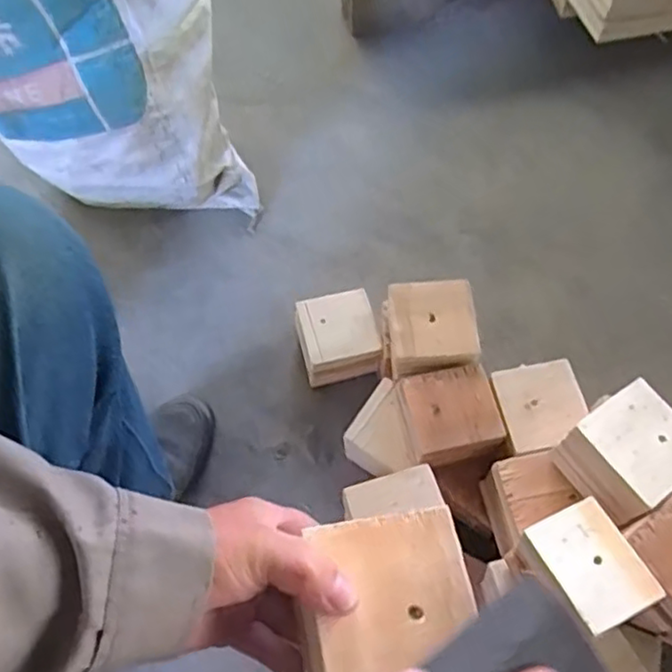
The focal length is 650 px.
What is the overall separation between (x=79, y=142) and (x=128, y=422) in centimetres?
48.2

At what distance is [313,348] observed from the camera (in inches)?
32.32

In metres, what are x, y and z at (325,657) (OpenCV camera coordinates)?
(-0.005, 0.166, 0.337)

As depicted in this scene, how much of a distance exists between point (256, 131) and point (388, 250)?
0.362 meters

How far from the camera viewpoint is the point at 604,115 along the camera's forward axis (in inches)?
44.32

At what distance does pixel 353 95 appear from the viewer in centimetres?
123.0

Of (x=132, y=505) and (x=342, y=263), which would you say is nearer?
(x=132, y=505)

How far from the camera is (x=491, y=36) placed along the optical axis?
1271mm

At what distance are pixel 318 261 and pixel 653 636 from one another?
61.4 cm

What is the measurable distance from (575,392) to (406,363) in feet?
0.593

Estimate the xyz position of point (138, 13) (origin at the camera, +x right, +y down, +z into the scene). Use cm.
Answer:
(-24.7, -40.3, 81.6)

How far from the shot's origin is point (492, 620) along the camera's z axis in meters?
0.337

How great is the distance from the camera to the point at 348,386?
87.0cm

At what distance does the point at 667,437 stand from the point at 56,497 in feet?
1.699

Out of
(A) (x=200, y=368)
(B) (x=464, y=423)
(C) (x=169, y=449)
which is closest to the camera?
(B) (x=464, y=423)

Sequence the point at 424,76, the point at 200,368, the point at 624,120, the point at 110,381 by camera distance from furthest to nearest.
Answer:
the point at 424,76, the point at 624,120, the point at 200,368, the point at 110,381

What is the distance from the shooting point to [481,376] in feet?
2.315

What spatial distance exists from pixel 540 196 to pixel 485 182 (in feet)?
0.317

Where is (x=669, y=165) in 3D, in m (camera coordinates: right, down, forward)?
(0.526, -0.268, 1.028)

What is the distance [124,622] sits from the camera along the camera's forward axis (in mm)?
322

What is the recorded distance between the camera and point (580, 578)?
0.522m

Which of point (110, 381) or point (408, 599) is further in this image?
point (110, 381)

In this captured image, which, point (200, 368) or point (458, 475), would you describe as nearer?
point (458, 475)
